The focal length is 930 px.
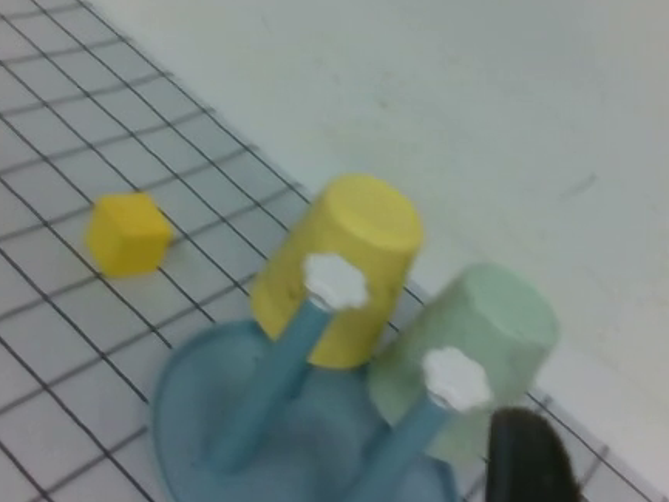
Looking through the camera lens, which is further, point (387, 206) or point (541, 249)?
point (541, 249)

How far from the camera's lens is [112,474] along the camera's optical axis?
41.9 centimetres

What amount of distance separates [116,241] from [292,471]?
149 millimetres

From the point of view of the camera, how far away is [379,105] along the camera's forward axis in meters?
0.59

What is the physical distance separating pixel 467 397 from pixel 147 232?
20.8cm

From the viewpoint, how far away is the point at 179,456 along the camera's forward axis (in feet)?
1.45

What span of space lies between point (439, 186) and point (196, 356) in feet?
0.64

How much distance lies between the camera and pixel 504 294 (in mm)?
423

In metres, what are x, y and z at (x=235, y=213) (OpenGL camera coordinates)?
(-0.062, 0.023, -0.586)

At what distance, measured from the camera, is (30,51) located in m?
0.61

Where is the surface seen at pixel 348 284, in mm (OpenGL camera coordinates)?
(6, -13, -370)

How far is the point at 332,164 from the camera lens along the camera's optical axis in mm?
621

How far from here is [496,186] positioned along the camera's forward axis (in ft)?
1.85

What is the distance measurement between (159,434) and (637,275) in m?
0.28

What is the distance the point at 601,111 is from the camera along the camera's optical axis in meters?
0.52

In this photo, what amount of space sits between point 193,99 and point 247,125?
4.3 centimetres

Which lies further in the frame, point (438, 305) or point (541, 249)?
point (541, 249)

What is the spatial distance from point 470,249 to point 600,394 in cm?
11.7

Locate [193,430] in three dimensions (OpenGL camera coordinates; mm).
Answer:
(-68, -87, -454)

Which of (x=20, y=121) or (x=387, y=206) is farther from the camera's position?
(x=20, y=121)

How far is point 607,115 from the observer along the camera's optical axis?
51.4 centimetres
